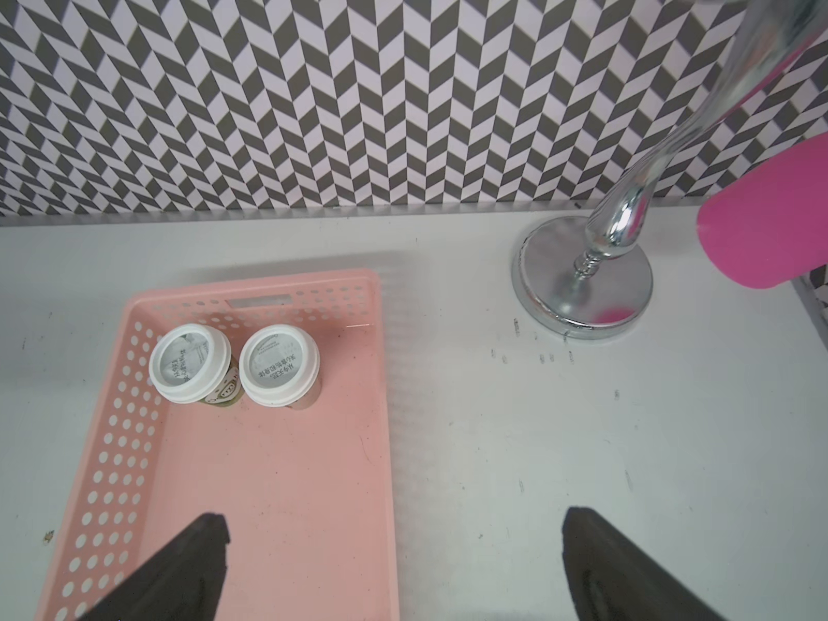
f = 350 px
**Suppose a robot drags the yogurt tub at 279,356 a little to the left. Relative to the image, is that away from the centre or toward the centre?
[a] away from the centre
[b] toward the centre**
a

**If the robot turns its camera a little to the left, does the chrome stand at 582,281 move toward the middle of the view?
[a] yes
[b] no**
b

